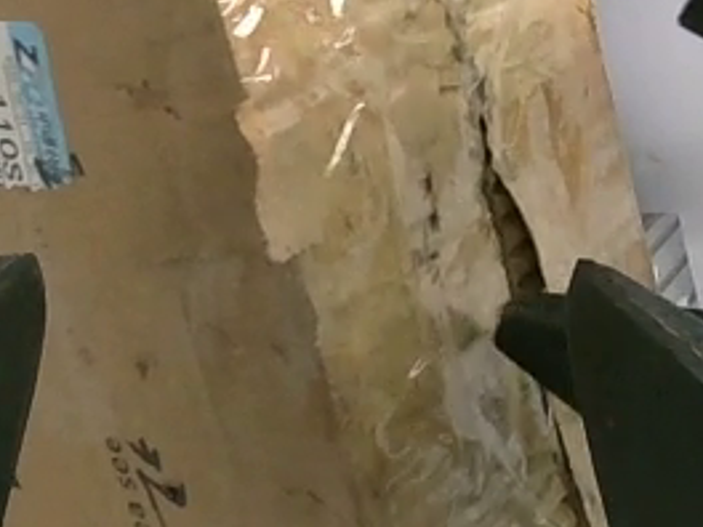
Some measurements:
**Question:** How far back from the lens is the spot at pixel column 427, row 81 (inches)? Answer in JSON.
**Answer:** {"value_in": 6.5}

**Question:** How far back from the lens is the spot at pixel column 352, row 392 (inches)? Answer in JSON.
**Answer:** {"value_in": 5.9}

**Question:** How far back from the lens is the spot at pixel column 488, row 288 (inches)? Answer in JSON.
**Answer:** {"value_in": 7.0}

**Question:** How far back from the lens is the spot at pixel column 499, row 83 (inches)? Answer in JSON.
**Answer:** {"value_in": 7.2}

